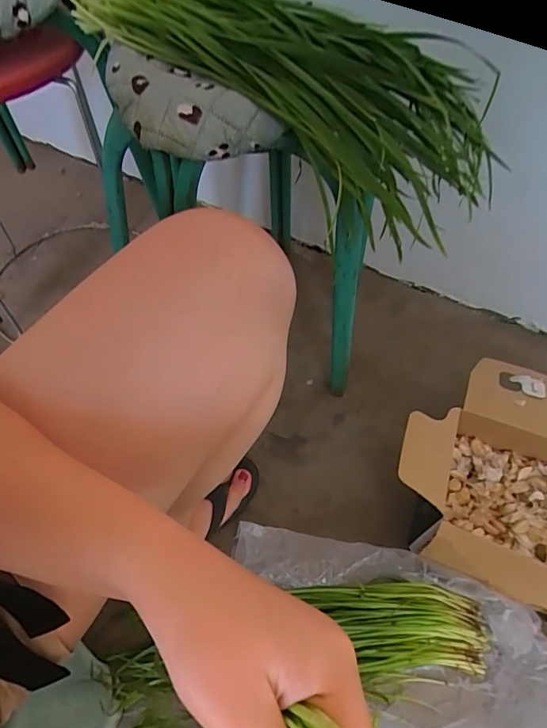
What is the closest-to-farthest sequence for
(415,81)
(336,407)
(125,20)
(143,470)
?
(143,470)
(415,81)
(125,20)
(336,407)

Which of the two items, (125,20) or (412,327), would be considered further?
(412,327)

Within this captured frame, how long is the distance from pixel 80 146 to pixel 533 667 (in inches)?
47.83

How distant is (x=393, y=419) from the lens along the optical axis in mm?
732

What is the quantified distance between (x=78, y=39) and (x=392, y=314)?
0.63m

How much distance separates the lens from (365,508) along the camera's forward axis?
648 mm

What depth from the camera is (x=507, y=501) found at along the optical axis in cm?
60.0

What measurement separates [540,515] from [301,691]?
538 millimetres

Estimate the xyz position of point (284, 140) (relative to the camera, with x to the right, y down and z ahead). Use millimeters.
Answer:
(10, -218, 461)

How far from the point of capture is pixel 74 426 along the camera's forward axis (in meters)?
0.30

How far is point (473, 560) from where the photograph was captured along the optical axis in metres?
0.51

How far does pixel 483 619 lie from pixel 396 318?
0.52 m

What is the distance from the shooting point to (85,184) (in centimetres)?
105.2

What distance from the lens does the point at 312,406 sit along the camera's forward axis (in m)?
0.76

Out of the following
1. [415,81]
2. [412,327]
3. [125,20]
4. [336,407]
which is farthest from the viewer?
[412,327]

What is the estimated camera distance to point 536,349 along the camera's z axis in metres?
0.82

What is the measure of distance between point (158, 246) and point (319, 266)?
63.6 cm

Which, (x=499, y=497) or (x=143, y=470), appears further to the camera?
(x=499, y=497)

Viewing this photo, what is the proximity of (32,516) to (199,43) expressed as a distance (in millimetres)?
439

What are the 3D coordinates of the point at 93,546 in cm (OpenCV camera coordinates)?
(-8.6, 8.8, 20.3)

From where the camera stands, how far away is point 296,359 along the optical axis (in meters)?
0.82

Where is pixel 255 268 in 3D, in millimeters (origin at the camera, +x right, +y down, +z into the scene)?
(-13, -66, 322)

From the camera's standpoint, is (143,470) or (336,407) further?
(336,407)
